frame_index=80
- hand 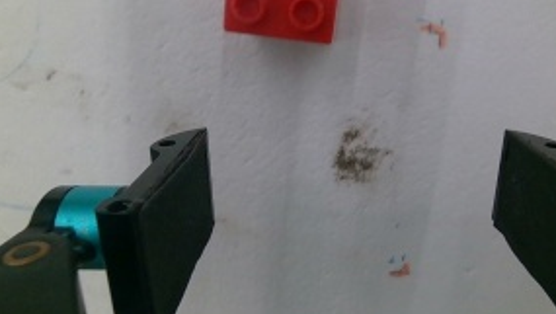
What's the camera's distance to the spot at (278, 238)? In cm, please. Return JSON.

{"value_cm": 17.9}

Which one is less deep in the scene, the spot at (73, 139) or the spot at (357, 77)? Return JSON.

{"value": "spot at (357, 77)"}

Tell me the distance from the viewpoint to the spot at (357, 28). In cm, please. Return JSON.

{"value_cm": 15.0}

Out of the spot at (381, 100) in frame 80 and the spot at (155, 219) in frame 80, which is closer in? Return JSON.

{"value": "spot at (155, 219) in frame 80"}

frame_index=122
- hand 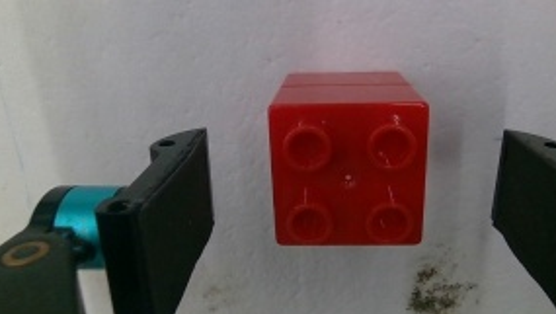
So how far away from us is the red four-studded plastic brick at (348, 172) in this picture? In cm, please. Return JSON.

{"value_cm": 8.0}

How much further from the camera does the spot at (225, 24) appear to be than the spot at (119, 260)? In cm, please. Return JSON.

{"value_cm": 4.4}

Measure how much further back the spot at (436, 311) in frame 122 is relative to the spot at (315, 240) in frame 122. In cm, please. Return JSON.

{"value_cm": 5.2}

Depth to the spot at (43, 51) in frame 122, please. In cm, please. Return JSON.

{"value_cm": 12.3}

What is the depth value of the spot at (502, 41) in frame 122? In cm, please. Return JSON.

{"value_cm": 10.7}

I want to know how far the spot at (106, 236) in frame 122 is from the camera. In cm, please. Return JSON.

{"value_cm": 7.0}

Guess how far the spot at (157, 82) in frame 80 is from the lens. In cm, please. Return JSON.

{"value_cm": 16.7}

